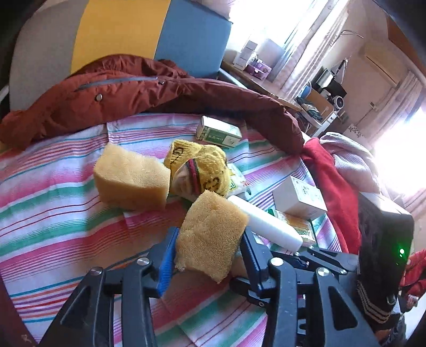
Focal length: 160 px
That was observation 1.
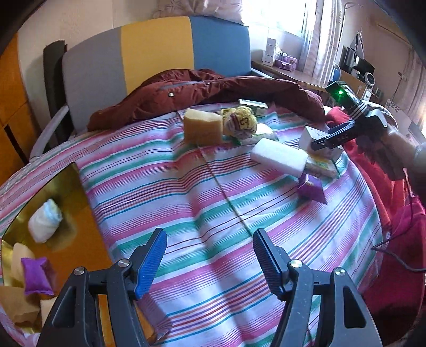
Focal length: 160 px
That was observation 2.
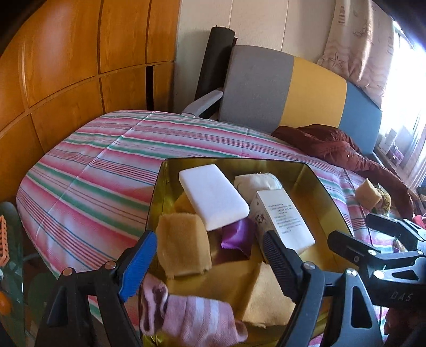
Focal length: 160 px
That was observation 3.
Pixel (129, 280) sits 68 mm from the camera.
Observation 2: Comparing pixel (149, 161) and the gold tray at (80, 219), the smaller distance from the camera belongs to the gold tray at (80, 219).
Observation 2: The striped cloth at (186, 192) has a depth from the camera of 248 mm.
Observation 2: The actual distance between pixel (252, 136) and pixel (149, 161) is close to 200 mm.
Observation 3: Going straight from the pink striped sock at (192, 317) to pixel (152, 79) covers 1200 mm.
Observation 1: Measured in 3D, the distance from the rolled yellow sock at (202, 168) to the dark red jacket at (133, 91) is 188 mm.
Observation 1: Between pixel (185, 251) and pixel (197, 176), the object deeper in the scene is pixel (197, 176).
